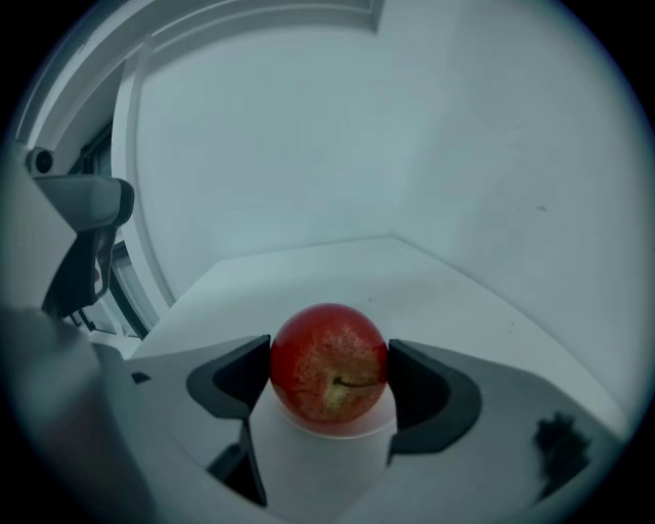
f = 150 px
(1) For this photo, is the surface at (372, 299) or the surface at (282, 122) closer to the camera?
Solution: The surface at (372, 299) is closer to the camera.
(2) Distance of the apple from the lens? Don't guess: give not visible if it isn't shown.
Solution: Roughly 6.4 cm.
